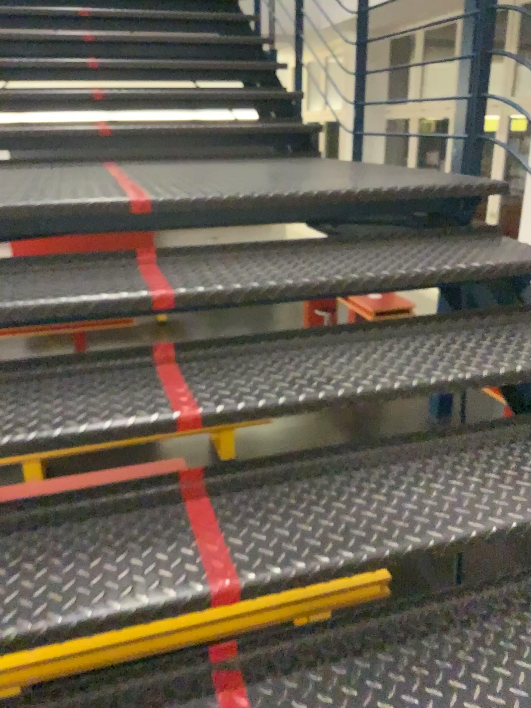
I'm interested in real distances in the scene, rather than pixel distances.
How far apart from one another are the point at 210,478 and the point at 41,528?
13.4 inches

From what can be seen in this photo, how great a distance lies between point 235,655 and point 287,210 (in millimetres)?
1232

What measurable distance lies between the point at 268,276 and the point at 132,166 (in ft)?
4.17

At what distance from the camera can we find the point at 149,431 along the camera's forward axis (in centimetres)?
115

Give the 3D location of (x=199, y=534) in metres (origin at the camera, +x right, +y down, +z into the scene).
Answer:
(-0.12, 0.34, 1.08)

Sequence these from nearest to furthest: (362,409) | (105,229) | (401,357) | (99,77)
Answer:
(362,409), (401,357), (105,229), (99,77)

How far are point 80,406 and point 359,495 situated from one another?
0.59 metres

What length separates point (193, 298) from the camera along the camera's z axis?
4.60 feet

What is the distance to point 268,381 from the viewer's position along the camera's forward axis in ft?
4.31

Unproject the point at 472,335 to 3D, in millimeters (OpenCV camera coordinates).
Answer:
(546, -30, 1560)

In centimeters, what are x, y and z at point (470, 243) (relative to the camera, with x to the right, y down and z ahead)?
(61, -31, 177)

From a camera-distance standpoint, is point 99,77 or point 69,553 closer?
point 69,553

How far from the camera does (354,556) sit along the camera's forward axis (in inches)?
41.0

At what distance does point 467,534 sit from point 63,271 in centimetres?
114

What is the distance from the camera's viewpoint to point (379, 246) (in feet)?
5.63

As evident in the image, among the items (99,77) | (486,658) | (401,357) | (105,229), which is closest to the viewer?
(486,658)

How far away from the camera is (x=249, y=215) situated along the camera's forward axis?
179 cm

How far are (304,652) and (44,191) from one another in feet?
5.57

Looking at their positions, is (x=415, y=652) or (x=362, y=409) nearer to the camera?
(x=415, y=652)

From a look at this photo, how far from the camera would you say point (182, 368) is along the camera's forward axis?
137cm

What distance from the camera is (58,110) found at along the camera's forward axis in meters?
3.21

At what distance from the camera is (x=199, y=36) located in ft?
12.2

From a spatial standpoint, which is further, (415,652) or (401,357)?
(401,357)
